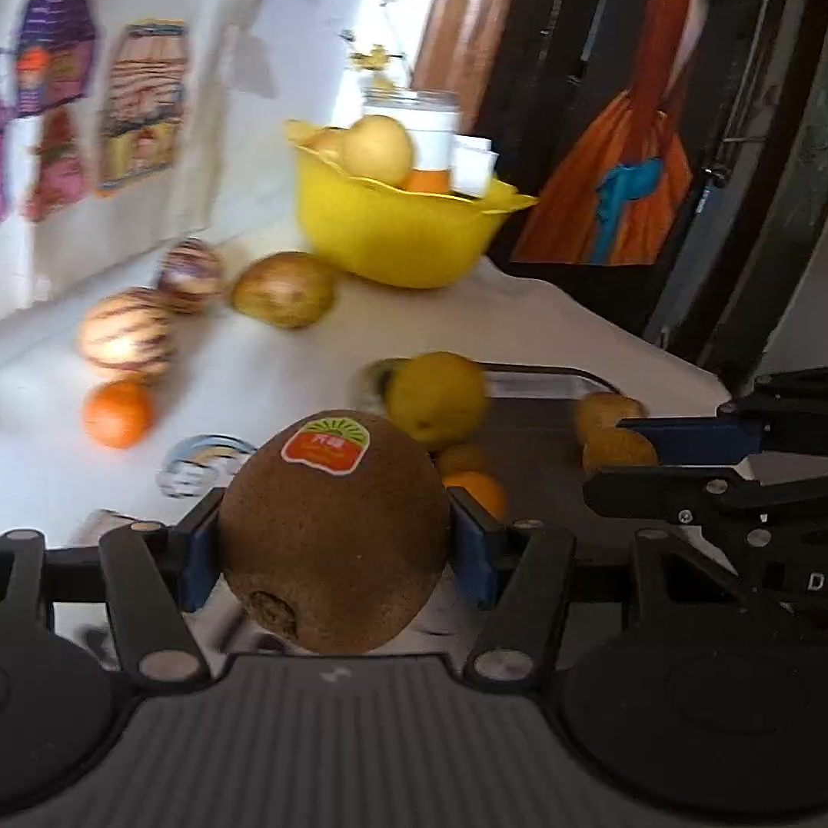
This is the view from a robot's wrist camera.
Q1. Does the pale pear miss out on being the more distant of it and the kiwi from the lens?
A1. no

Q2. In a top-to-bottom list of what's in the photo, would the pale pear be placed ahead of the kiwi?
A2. yes

